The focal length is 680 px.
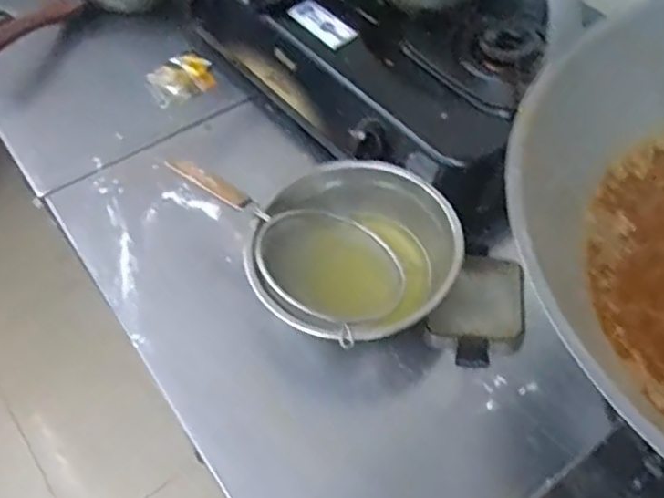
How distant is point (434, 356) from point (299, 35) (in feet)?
1.46

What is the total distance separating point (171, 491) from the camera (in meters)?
1.50

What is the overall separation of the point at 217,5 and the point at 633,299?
0.70m

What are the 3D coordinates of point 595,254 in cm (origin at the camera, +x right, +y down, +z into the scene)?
(20.0, 0.4, 50.8)

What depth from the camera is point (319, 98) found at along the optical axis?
33.72 inches

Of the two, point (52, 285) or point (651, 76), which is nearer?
point (651, 76)

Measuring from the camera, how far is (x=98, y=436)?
6.827 ft

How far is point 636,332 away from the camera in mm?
469

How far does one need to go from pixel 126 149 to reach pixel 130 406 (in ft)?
4.59

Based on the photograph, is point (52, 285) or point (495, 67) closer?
point (495, 67)

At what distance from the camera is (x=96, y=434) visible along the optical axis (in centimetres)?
208.4

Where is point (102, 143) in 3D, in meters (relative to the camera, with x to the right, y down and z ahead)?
(-0.300, -0.138, 0.897)

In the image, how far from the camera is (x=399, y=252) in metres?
0.75

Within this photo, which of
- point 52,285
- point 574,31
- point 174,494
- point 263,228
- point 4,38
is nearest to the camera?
point 574,31

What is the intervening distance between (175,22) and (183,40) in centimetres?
4.9

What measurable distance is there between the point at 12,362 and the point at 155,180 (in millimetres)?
1436

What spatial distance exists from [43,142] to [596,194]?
0.71m

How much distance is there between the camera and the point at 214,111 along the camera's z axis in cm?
93.1

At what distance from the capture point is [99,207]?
82.9cm

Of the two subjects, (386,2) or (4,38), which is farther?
(4,38)

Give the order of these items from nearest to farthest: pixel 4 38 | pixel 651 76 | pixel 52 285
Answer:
pixel 651 76 < pixel 4 38 < pixel 52 285

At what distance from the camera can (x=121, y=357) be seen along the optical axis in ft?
6.94

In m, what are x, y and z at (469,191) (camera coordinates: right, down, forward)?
(0.152, -0.064, 0.745)
